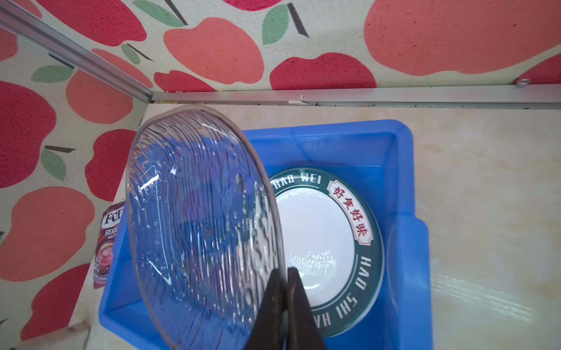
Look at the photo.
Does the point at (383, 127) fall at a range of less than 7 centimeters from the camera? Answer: no
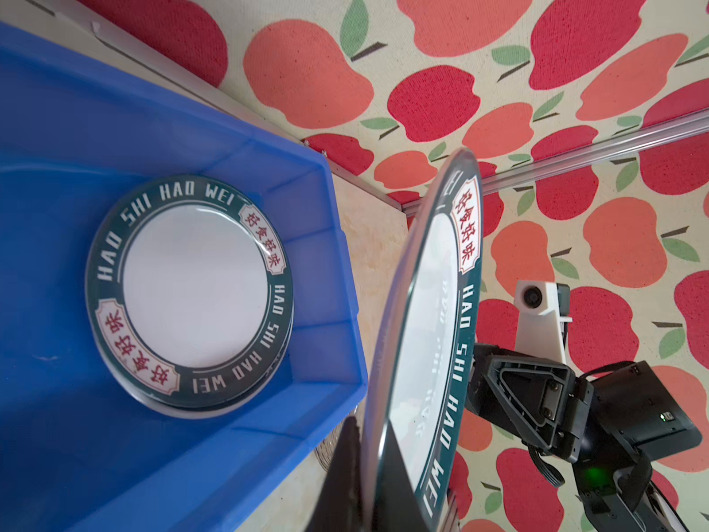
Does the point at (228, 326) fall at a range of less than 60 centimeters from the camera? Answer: yes
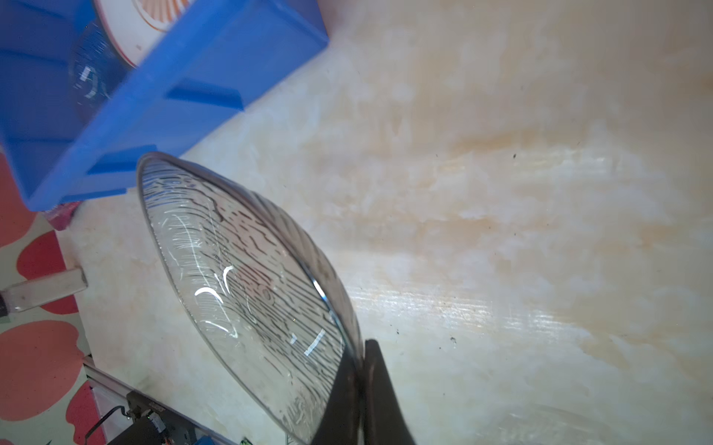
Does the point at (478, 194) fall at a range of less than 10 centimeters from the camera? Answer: no
